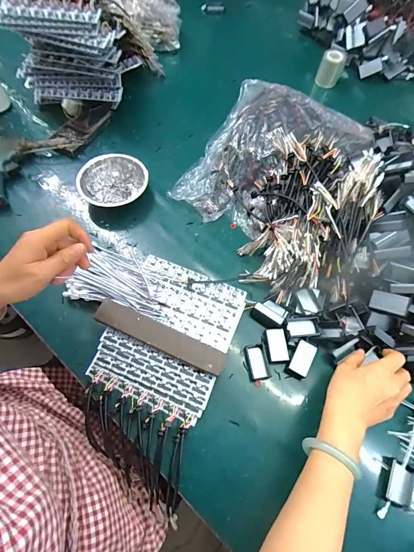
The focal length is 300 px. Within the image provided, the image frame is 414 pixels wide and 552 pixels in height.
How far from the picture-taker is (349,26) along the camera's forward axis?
750 millimetres

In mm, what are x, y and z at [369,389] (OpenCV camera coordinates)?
(210, 147, 391)

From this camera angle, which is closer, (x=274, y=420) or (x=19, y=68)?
(x=274, y=420)

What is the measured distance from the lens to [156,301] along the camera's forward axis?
1.531ft

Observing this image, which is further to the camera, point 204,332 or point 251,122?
point 251,122

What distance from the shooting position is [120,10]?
65.7 centimetres

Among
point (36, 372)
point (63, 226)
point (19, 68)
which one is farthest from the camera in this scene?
point (19, 68)

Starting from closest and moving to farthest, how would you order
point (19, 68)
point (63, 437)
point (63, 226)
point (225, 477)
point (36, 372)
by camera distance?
point (63, 226) → point (225, 477) → point (63, 437) → point (36, 372) → point (19, 68)

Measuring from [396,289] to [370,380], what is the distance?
0.495 ft

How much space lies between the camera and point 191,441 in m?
0.415

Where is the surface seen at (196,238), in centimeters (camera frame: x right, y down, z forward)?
(-2.1, -7.1, 57.4)

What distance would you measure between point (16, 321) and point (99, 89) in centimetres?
84.7

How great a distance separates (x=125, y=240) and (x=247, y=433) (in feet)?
1.265

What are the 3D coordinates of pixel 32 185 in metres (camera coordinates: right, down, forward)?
(-0.353, -0.184, 0.611)

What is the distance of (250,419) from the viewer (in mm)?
440

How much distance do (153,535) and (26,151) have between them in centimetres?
72.9

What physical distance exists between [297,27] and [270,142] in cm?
54.0

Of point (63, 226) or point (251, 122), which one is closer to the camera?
point (63, 226)

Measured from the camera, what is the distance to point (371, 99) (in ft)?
2.581

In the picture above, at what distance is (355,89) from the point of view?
2.569ft

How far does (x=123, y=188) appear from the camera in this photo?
1.999ft

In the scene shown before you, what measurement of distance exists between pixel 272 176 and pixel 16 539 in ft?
1.847

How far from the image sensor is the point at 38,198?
0.594 m
